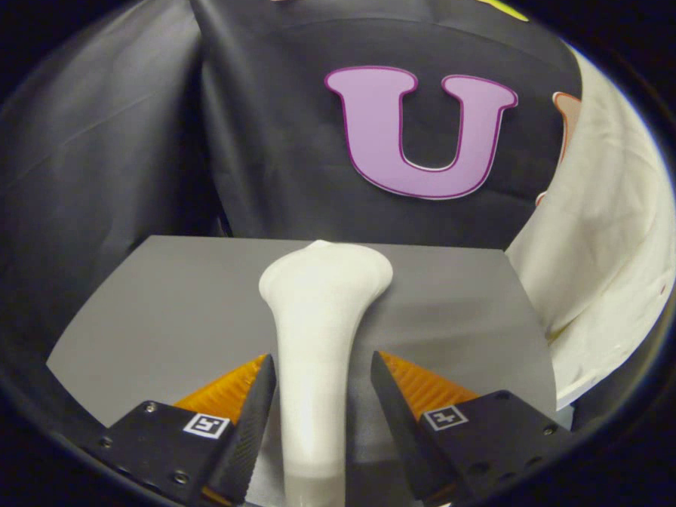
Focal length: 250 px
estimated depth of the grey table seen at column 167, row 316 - 8 in
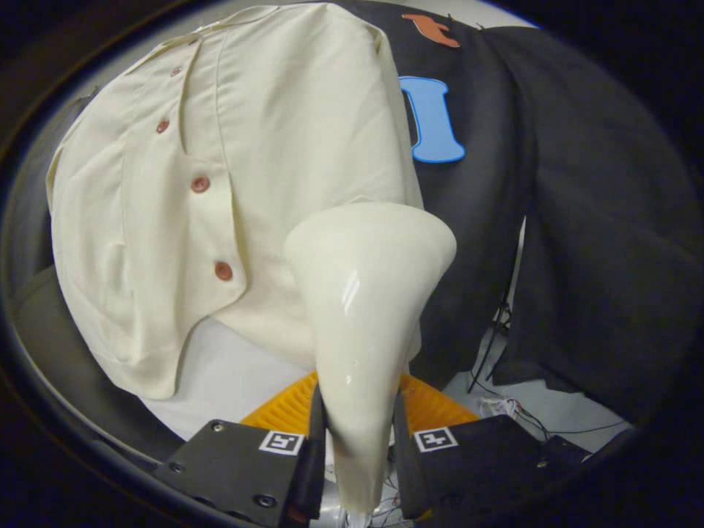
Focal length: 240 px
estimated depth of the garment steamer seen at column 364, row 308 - 4 in
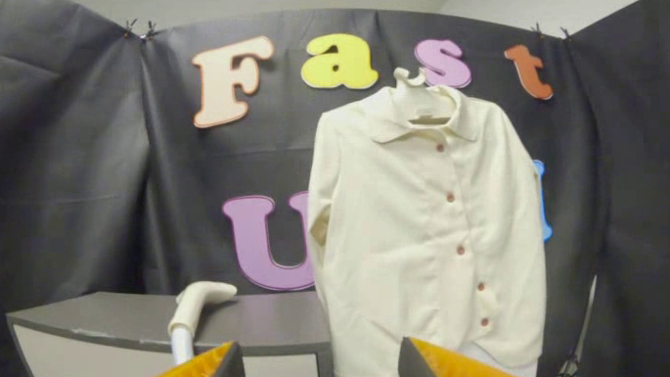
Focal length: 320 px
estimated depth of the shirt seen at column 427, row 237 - 20 in
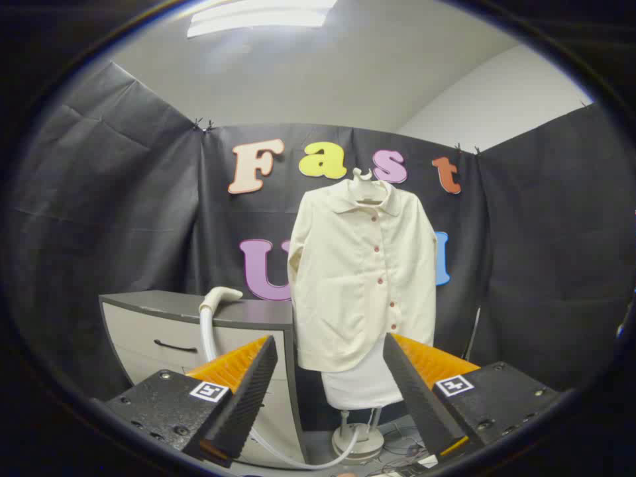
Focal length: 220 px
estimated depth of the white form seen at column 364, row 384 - 18 in
